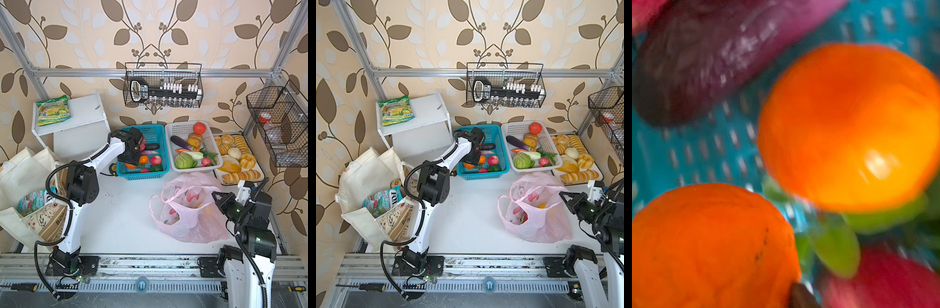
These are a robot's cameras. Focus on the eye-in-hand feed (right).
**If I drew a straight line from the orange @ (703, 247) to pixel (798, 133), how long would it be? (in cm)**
Best guess: 5 centimetres.

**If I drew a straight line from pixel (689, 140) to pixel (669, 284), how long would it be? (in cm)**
Best guess: 8 centimetres.

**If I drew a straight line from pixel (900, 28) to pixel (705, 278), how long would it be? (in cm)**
Best guess: 13 centimetres.

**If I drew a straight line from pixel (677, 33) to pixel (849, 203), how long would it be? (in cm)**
Best guess: 8 centimetres.

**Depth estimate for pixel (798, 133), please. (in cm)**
It's about 9 centimetres away.

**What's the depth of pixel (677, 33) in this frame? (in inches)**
It's 4 inches away.

